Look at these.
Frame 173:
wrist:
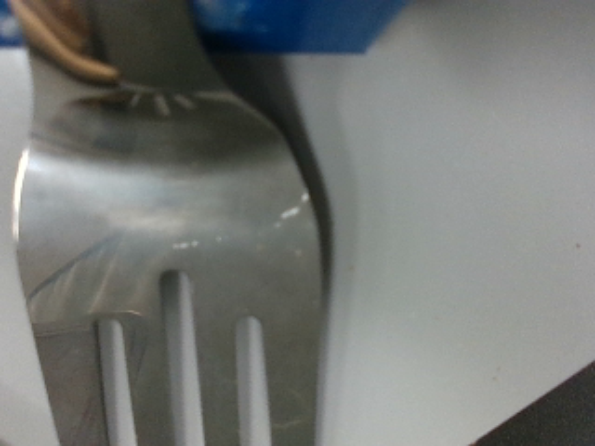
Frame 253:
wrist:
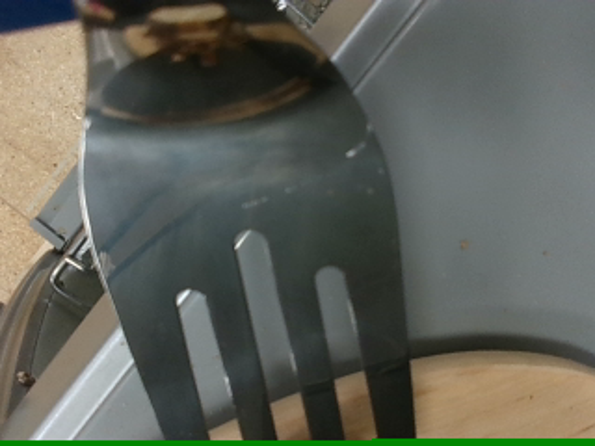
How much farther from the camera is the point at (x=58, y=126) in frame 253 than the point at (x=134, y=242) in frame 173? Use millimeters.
292 mm
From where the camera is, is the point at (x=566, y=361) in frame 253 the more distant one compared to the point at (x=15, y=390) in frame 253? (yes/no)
No
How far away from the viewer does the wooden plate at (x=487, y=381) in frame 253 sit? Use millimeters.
144 mm
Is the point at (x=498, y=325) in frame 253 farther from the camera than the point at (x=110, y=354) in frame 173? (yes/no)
Yes
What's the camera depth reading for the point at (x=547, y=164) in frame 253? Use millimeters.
150 mm
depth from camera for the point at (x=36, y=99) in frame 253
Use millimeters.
362 mm
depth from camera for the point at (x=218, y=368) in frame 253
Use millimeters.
150 mm
